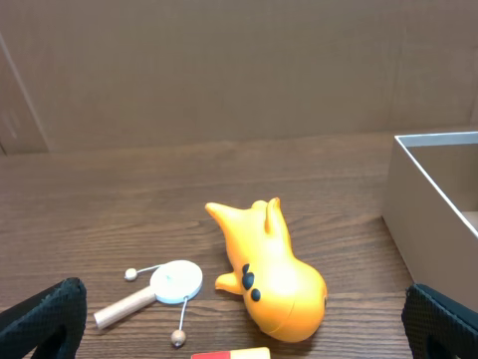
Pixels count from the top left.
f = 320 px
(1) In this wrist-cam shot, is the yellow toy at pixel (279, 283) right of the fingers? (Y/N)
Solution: Y
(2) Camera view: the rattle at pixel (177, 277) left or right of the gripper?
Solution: Looks like left.
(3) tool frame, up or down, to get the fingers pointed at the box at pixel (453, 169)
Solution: Go down.
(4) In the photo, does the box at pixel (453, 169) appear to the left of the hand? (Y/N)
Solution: N
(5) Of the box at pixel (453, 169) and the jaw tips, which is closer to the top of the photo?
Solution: The box at pixel (453, 169) is closer to the top edge than the jaw tips.
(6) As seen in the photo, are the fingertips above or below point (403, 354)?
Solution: In the photo, the fingertips are above point (403, 354).
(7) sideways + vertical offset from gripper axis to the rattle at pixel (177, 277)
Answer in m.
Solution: Move 0.068 meters left and 0.149 meters down.
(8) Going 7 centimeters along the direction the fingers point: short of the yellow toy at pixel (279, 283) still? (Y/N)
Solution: Y
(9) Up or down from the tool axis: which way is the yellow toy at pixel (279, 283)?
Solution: You'd move down.
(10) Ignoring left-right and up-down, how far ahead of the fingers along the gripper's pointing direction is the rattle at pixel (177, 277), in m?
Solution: I'd say 0.168 meters.
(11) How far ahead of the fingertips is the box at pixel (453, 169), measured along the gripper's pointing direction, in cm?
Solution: About 24.6 centimeters along the axis.
